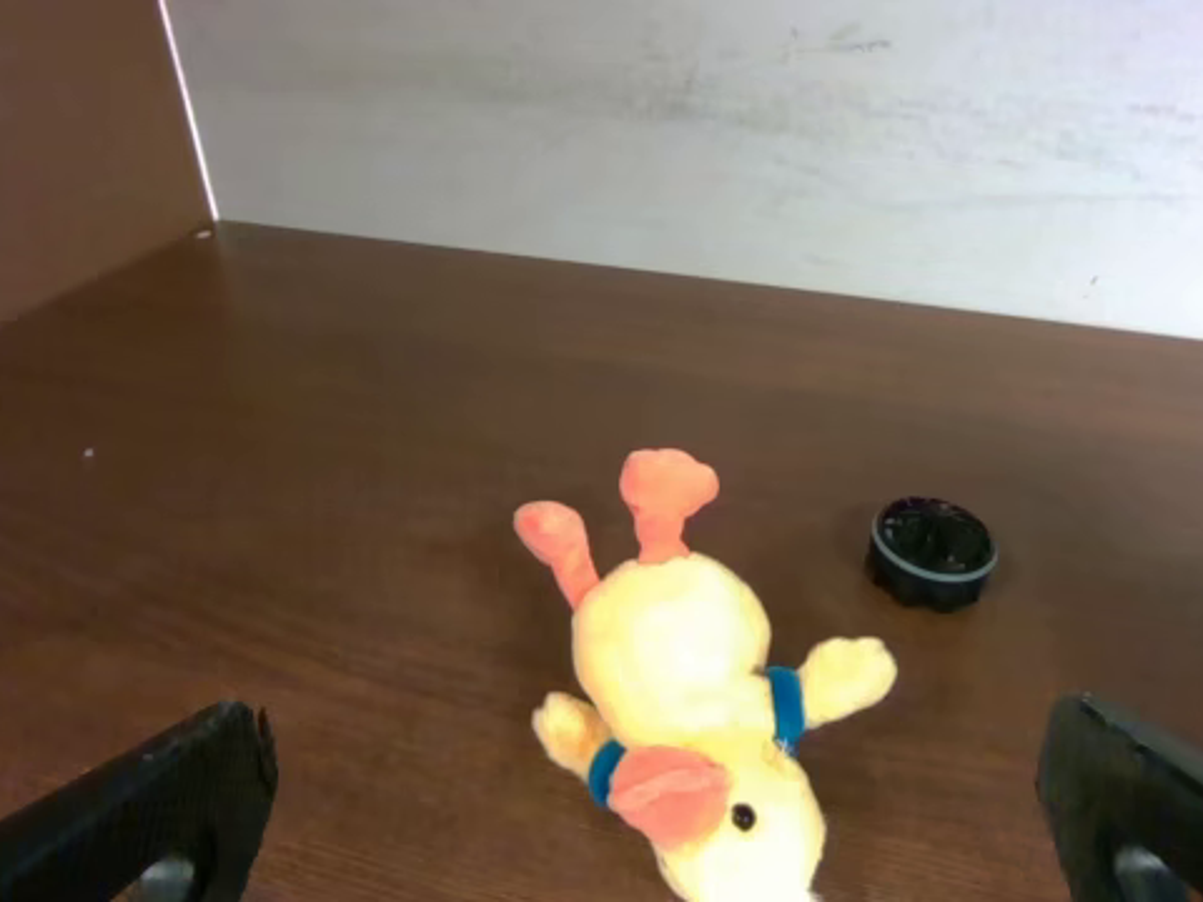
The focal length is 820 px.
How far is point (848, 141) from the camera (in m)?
0.556
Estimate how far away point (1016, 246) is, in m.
0.567
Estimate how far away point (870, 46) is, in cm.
52.3
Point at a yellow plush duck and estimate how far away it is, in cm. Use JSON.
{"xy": [677, 750], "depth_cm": 22.5}
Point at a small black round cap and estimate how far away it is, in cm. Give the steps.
Position in the image: (936, 552)
Edge pixels: (871, 543), (992, 563)
Apparent span = sqrt((992 - 871)^2 + (563 - 543)^2) = 123 px
True span: about 5.1 cm
Distance = focal length * true span / apparent span = 820 * 5.1 / 123 = 34.0 cm
